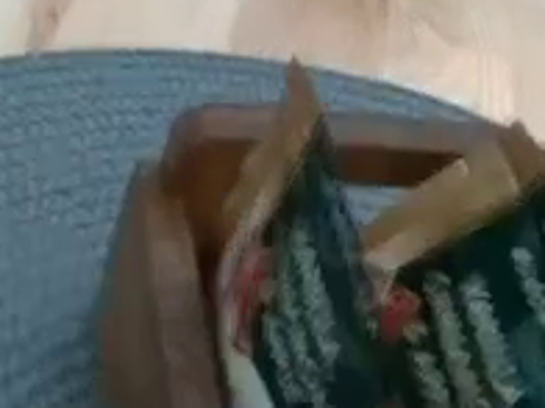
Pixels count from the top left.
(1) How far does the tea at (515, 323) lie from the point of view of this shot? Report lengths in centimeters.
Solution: The depth is 13 cm.
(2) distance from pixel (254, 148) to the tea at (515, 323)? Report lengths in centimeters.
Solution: About 5 cm apart.
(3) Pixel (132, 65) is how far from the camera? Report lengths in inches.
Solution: Depth: 10 in.
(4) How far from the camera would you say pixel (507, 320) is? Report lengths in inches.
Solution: I'd estimate 5 in.
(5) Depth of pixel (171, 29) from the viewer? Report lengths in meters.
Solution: It's roughly 0.26 m from the lens.
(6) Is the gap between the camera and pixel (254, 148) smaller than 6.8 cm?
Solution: No
